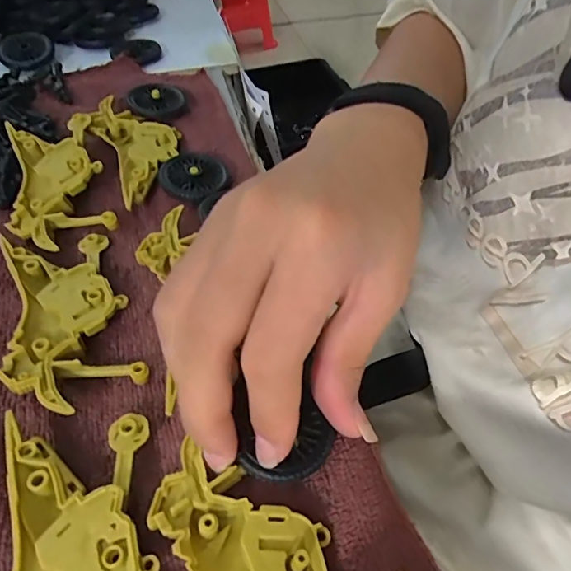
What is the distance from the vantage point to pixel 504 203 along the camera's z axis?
0.723 feet

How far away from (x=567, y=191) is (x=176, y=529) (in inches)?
7.57

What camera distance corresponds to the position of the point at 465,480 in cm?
25.4

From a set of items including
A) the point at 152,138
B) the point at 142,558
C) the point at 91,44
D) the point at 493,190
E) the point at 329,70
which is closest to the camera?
the point at 142,558

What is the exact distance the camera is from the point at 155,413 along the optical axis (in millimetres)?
181

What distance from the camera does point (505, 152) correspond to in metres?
0.211

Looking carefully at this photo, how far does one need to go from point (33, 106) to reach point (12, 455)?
0.245m

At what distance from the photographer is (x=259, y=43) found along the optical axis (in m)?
2.114

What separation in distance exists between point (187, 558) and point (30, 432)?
0.084 meters

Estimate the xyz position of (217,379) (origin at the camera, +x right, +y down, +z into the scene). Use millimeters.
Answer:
(-20, 27, 135)

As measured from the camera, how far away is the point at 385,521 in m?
0.156

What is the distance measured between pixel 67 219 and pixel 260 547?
0.183 metres

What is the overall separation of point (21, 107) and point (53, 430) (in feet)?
0.756

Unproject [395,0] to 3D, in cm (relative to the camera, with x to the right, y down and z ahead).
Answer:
(7.4, -19.2, 31.8)

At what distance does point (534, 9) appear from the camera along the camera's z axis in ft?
0.628

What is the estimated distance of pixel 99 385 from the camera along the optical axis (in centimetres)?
19.0

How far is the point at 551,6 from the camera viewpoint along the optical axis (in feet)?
0.601

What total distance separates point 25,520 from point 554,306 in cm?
21.8

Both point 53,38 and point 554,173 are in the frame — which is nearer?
point 554,173

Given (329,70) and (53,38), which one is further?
(329,70)

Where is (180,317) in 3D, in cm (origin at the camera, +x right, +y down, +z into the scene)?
(-3.1, 1.0, 13.9)

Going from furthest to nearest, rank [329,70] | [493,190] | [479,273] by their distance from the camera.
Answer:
[329,70] → [479,273] → [493,190]

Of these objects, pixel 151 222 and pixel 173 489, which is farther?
pixel 151 222
